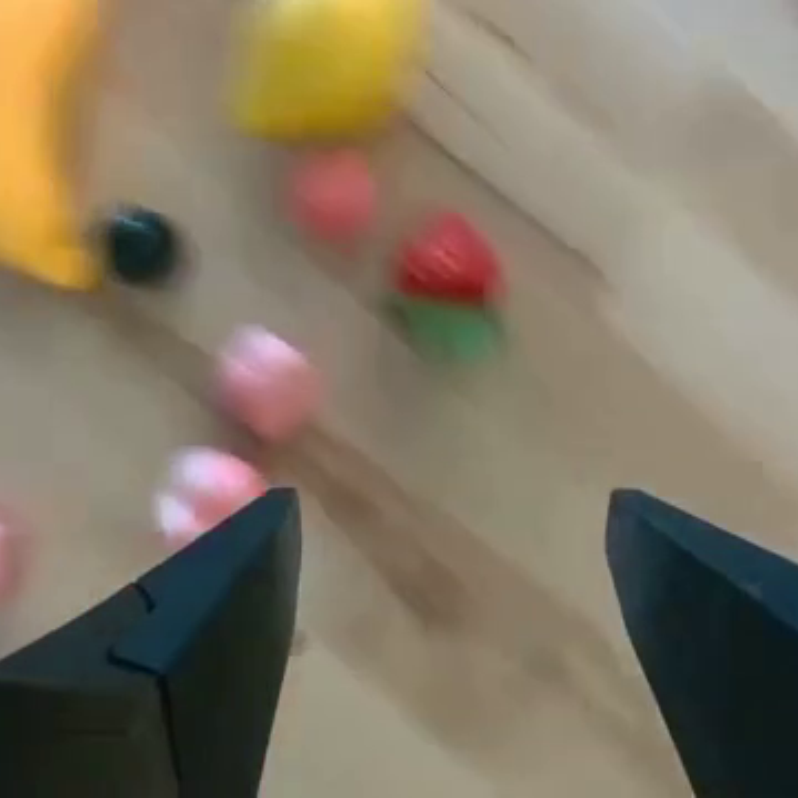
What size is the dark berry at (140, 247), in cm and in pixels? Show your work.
Actual size: about 2.4 cm
Edge pixels: (140, 207), (140, 287)
Apparent size = 287 - 207 = 80 px
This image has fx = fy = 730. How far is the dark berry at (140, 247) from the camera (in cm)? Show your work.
Distance = focal length * actual size / apparent size = 730 * 2.4 / 80 = 21.9 cm
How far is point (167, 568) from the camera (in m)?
0.078
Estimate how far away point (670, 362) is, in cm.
22.3
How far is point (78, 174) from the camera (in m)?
0.221
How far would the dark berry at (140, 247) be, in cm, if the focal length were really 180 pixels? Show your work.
Distance = focal length * actual size / apparent size = 180 * 2.4 / 80 = 5.4 cm
